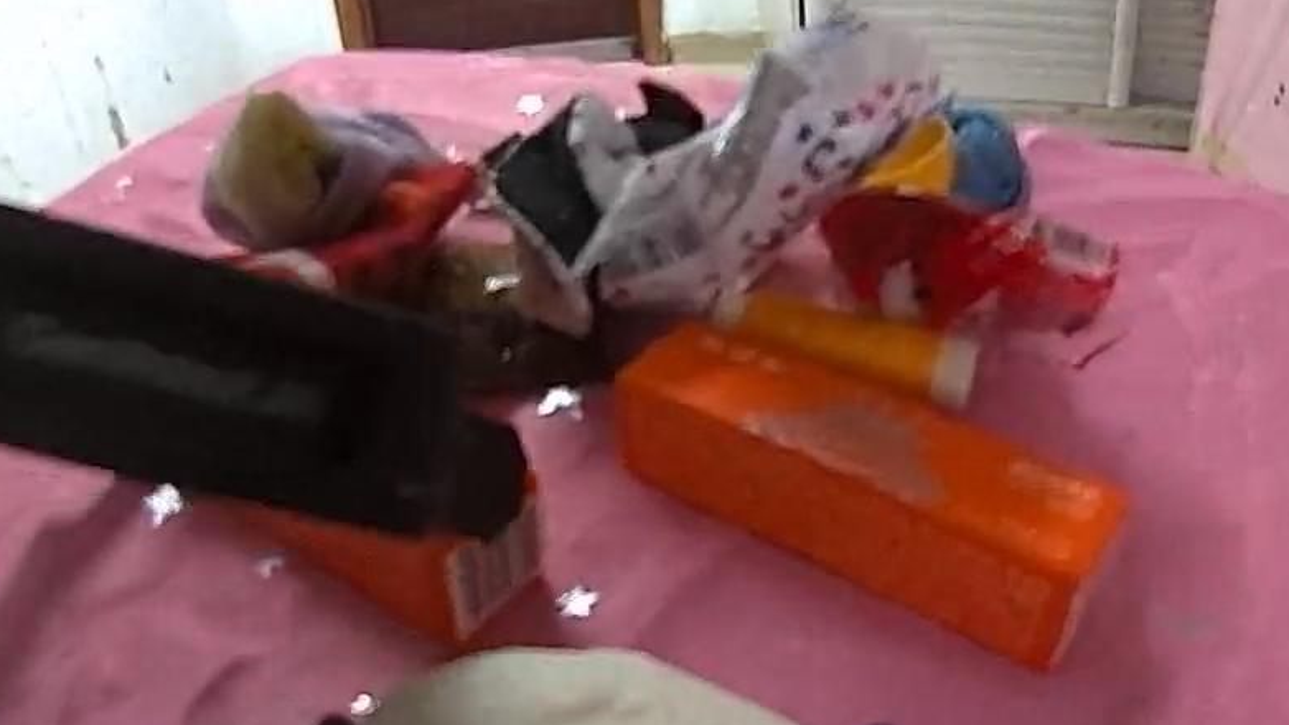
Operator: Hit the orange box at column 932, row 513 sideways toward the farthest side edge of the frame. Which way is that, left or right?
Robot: Left.
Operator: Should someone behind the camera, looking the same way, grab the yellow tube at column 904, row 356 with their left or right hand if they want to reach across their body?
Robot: Left.
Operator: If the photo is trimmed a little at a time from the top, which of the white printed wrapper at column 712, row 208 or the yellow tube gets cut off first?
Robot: The white printed wrapper.
